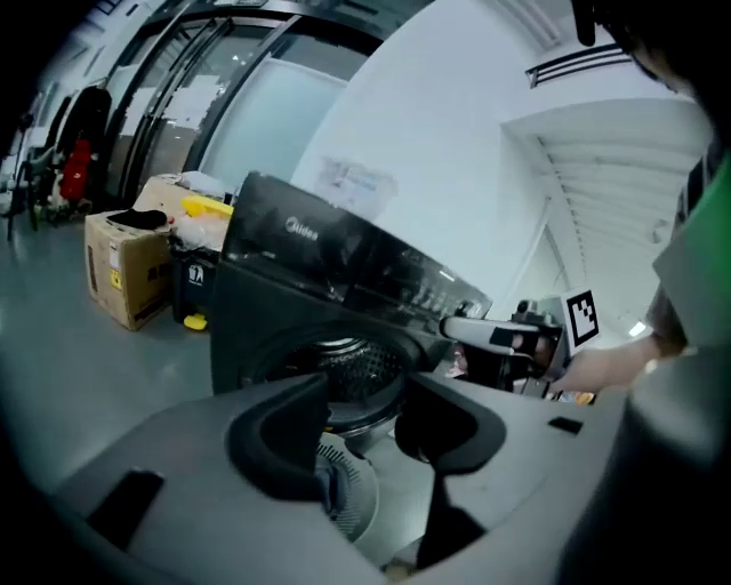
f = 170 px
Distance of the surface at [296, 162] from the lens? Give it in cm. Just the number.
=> 107.9
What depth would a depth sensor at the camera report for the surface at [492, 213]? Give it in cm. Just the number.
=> 124.8
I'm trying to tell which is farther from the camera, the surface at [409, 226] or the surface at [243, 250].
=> surface at [409, 226]
